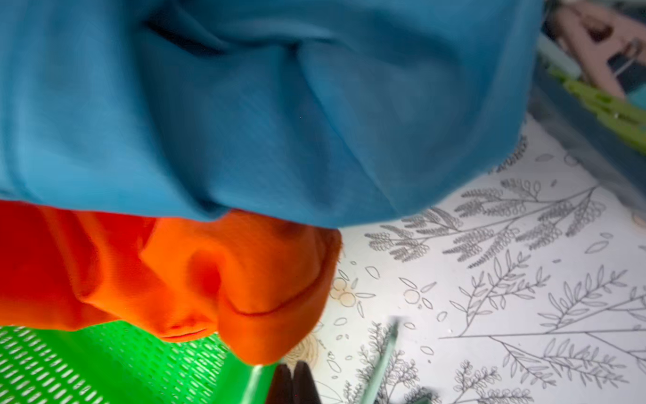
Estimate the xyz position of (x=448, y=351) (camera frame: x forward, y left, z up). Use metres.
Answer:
(0.183, -0.067, -0.077)

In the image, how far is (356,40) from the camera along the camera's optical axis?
7.6 centimetres

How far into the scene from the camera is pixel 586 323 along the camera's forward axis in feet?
0.544

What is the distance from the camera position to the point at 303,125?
7.0 centimetres

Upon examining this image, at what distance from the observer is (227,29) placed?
0.076 metres

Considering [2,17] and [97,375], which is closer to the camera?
[2,17]

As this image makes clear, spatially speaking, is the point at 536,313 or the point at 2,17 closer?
the point at 2,17

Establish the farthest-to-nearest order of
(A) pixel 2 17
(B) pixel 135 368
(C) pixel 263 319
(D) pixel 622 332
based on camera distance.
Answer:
(B) pixel 135 368, (D) pixel 622 332, (C) pixel 263 319, (A) pixel 2 17

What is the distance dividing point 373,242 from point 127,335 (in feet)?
0.687

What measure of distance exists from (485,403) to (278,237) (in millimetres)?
162

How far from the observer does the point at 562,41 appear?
0.482ft

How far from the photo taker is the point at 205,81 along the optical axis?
0.218 feet

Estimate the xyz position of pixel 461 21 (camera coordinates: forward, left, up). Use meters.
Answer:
(0.080, -0.032, 0.040)

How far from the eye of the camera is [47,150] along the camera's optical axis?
5.8 centimetres

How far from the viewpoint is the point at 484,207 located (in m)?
0.171

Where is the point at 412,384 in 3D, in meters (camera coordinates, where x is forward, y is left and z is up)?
(0.190, -0.050, -0.098)

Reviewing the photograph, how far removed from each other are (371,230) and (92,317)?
0.153m

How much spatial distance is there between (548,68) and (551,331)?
11.6cm

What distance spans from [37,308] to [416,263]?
184 mm

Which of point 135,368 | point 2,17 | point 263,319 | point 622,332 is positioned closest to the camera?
point 2,17

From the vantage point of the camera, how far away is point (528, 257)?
169 mm

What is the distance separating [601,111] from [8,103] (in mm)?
190

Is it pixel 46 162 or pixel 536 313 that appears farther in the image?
pixel 536 313
